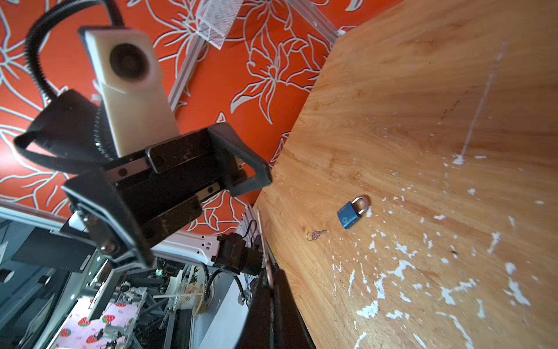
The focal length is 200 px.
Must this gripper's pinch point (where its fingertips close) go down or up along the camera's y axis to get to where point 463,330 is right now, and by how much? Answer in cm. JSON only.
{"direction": "down", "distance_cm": 10.4}

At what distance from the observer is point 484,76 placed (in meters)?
0.274

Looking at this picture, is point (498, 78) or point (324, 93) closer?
point (498, 78)

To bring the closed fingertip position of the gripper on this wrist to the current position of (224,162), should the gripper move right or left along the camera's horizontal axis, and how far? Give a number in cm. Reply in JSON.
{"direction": "left", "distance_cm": 4.4}

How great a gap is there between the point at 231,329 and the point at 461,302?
0.572m

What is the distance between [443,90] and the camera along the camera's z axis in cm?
31.6

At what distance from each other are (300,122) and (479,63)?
49.6cm

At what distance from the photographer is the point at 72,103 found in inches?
6.98

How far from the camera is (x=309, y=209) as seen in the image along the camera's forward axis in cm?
48.9

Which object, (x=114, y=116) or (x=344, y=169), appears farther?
(x=344, y=169)

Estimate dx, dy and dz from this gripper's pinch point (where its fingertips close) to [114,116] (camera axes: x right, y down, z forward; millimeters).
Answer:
(-112, -86, 46)

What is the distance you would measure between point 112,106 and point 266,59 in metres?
0.703

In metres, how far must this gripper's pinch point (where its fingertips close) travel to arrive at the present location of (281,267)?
0.436

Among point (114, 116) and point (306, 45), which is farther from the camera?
point (306, 45)

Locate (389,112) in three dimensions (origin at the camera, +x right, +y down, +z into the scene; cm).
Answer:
(23.4, -10.5, 39.3)

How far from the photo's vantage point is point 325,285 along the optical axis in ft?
1.183

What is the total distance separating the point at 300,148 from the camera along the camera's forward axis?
2.170 feet

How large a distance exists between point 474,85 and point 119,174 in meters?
0.443

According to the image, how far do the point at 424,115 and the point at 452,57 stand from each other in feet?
0.330

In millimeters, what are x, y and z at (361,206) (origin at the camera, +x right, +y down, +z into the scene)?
(164, 65, 362)

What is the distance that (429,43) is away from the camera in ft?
1.236

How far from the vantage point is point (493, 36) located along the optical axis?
28.5 cm

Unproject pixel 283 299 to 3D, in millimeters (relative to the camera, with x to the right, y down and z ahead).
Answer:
(4, 46, 73)

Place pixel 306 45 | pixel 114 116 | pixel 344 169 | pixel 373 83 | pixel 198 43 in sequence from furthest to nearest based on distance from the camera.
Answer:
pixel 306 45 > pixel 198 43 > pixel 373 83 > pixel 344 169 > pixel 114 116

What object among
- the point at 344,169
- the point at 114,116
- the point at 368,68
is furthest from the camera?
the point at 368,68

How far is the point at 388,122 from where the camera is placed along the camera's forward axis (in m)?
0.388

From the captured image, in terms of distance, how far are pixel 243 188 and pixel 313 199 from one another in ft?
1.128
